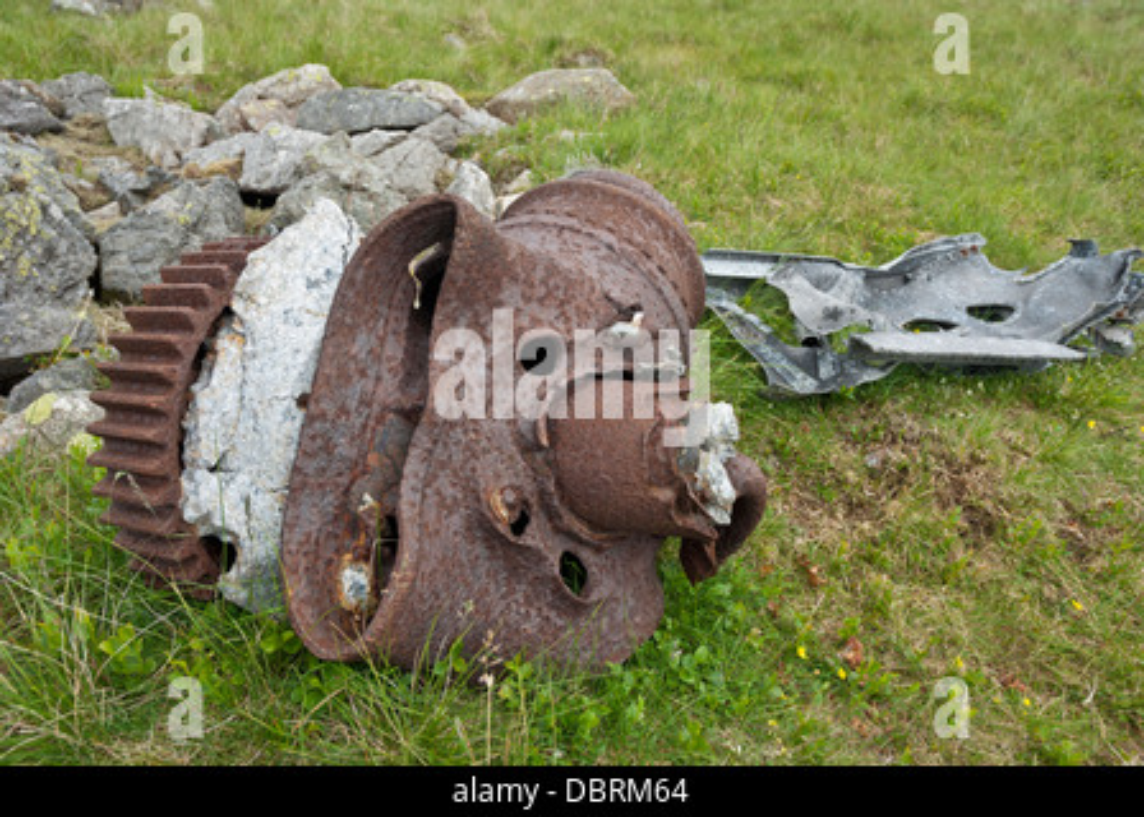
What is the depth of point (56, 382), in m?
3.178
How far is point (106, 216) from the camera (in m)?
4.258
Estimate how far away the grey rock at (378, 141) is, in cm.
514.5
